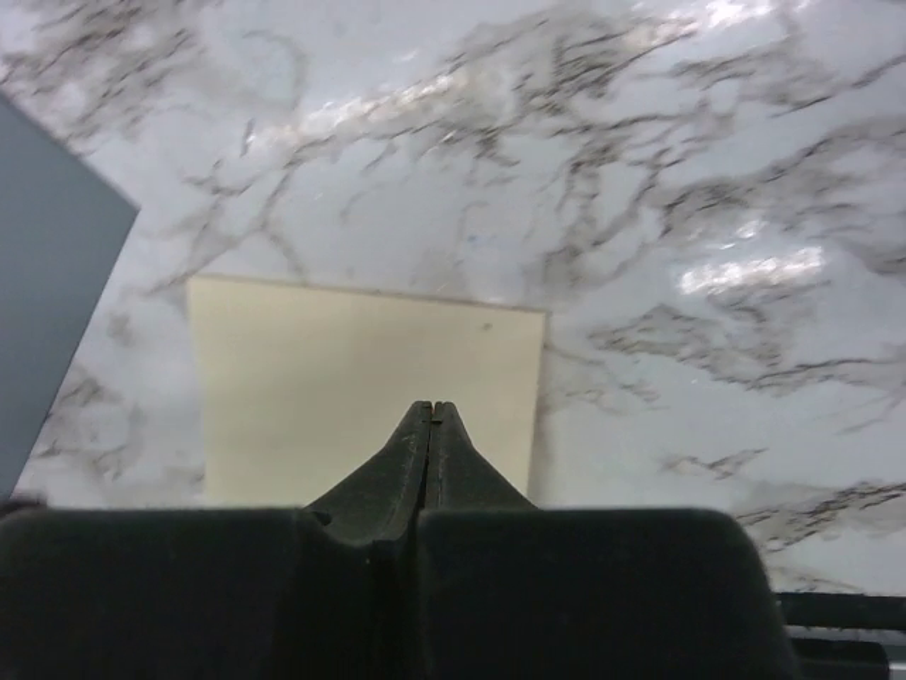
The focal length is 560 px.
Query: To center the gripper on the bare marble near (666, 173), go left or right? Answer in JSON.
Result: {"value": "right"}
Query: distance from camera to the bare marble near (666, 173) in cm? Round it. Answer in JSON.
Result: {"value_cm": 17}
